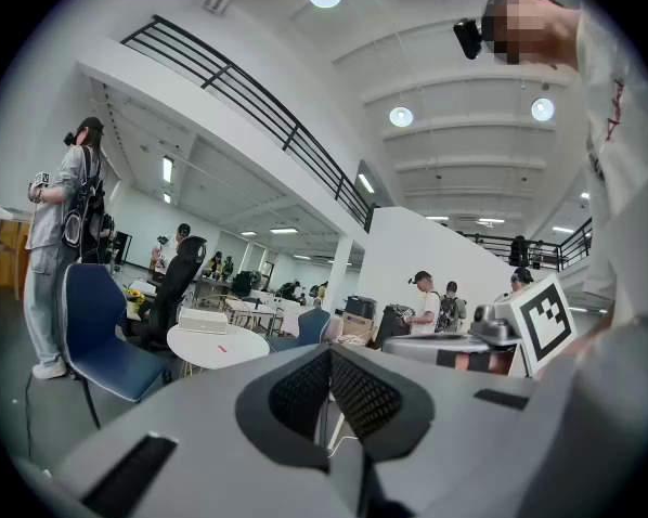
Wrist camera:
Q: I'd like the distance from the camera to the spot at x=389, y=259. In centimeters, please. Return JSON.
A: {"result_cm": 393.9}
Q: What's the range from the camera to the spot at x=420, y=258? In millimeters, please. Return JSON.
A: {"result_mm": 3549}
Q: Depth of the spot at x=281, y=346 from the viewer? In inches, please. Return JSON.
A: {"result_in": 54.6}
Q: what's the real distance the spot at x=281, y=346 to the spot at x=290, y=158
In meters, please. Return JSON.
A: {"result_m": 2.531}
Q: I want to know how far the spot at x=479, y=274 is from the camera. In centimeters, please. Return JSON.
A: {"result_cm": 277.7}
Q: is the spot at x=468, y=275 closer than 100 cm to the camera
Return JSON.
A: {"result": false}
